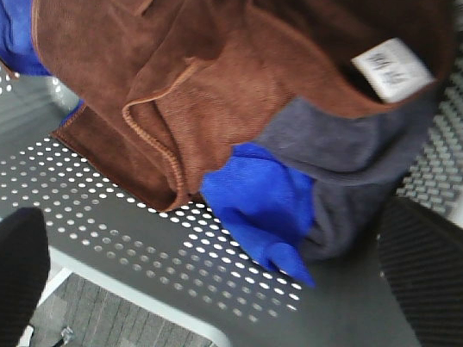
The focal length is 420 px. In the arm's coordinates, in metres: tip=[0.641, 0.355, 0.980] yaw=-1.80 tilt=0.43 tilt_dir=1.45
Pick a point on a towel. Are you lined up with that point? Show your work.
Towel: pixel (196, 46)
Going straight down, the gripper lands at: (319, 78)
Error right in the image ≈ -0.082 m
Error up in the image ≈ 0.011 m
Image right, in the arm's axes = (cos(yaw), sin(yaw)) = (cos(-1.80), sin(-1.80)) = (-0.227, -0.974)
Image up, in the arm's axes = (-sin(yaw), cos(yaw)) = (0.974, -0.227)
Move = error right · image right + error up · image up = -0.082 · (-0.227, -0.974) + 0.011 · (0.974, -0.227) = (0.029, 0.077) m
New position = tip + move = (0.641, 0.355) + (0.029, 0.077) = (0.670, 0.432) m
Length of the move = √(0.029² + 0.077²) = 0.082 m
Lined up (within 0.02 m)? 0.082 ≥ 0.02, so no
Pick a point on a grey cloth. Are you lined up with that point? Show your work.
Grey cloth: pixel (350, 158)
Going straight down, the gripper lands at: (319, 78)
Error right in the image ≈ 0.025 m
Error up in the image ≈ -0.054 m
Image right, in the arm's axes = (cos(yaw), sin(yaw)) = (cos(-1.80), sin(-1.80)) = (-0.227, -0.974)
Image up, in the arm's axes = (-sin(yaw), cos(yaw)) = (0.974, -0.227)
Move = error right · image right + error up · image up = 0.025 · (-0.227, -0.974) + (-0.054) · (0.974, -0.227) = (-0.058, -0.012) m
New position = tip + move = (0.641, 0.355) + (-0.058, -0.012) = (0.583, 0.343) m
Length of the move = √((-0.058)² + (-0.012)²) = 0.059 m
Lined up (within 0.02 m)? 0.059 ≥ 0.02, so no
